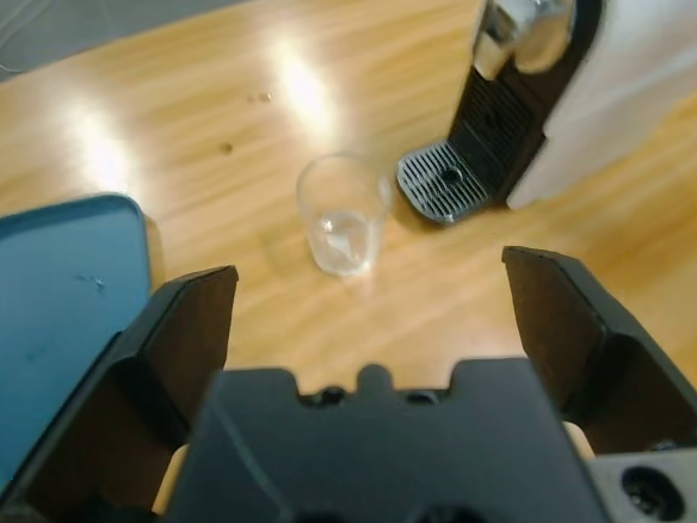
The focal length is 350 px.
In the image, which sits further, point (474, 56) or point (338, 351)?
point (338, 351)

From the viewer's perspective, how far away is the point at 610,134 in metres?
0.31

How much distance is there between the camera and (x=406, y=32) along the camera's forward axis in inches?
18.89

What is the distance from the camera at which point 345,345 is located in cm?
30.3

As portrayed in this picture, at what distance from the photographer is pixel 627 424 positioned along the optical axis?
0.221 ft

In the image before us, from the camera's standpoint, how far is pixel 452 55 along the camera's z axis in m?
0.46

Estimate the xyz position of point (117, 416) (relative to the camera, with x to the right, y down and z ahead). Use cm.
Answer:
(-4.6, 3.1, 7.1)

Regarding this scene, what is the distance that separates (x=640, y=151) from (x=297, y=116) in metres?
0.40

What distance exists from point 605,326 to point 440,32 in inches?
20.42

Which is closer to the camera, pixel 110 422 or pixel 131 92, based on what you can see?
pixel 110 422

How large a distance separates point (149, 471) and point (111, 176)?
38.0 cm

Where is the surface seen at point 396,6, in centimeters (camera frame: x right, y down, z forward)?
(6.5, -34.0, 50.2)

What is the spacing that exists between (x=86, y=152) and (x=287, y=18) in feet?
0.96

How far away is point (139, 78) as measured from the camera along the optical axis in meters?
0.43

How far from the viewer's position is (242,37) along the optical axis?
0.47 meters

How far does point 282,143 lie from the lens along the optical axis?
39.8 cm

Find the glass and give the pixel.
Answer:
(341, 216)
